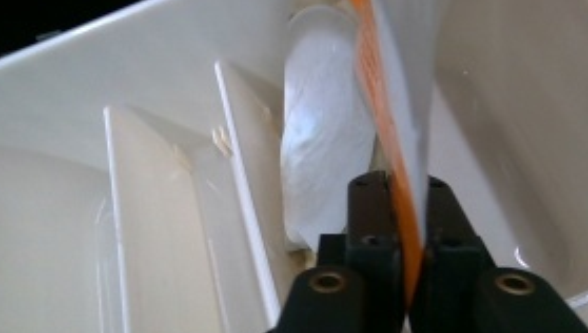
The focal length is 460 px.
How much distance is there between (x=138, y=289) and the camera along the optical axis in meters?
0.161

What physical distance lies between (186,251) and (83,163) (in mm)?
70

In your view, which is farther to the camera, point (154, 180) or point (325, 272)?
point (154, 180)

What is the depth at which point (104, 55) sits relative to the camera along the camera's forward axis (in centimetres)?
18.5

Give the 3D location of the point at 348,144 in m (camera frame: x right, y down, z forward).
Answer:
(0.020, -0.008, 0.159)

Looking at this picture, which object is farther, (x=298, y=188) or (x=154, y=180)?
(x=154, y=180)

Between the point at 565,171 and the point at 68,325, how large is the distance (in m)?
0.218

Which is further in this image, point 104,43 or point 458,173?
point 458,173

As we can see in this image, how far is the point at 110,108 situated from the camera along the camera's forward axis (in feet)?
0.654

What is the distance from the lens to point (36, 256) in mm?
212

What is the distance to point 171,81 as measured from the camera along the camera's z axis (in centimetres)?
20.1

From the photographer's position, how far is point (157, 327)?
0.164m

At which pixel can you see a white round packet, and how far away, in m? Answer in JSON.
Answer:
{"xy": [319, 133], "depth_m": 0.165}

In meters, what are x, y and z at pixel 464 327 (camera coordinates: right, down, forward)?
(0.028, 0.027, 0.073)

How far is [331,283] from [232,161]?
0.174m

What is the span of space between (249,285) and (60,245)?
0.091 meters

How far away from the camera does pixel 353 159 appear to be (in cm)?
15.7

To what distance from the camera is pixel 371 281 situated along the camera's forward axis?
0.246ft
